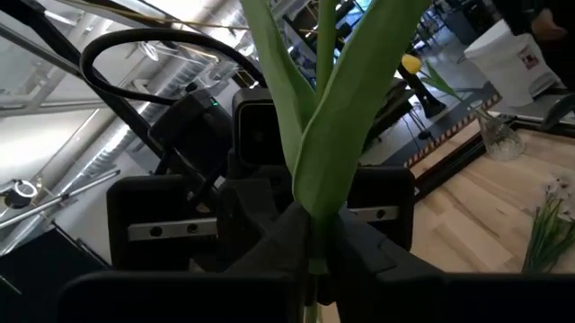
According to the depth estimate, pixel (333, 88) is 8.5 cm from the camera.
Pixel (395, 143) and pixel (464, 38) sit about 227.1 cm from each other.
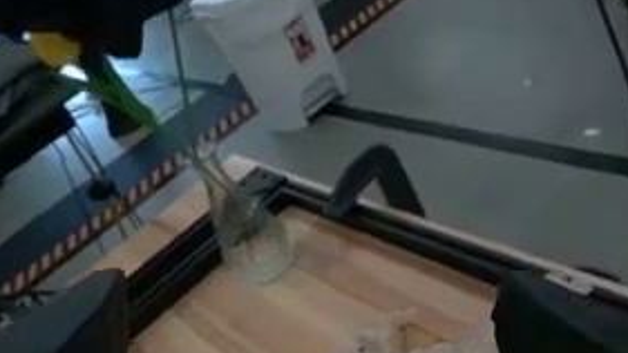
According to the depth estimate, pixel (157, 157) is 313.1 cm from the camera.
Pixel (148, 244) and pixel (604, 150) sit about 154.3 cm from each other.
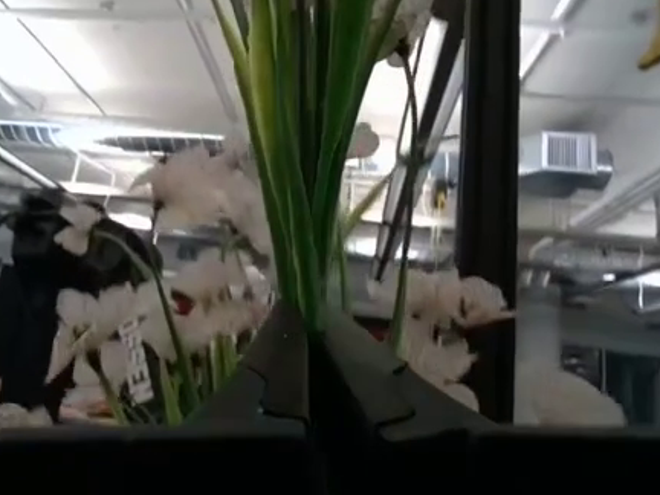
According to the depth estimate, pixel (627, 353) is 464.6 cm from the camera.
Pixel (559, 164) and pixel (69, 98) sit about 348.3 cm from each other.
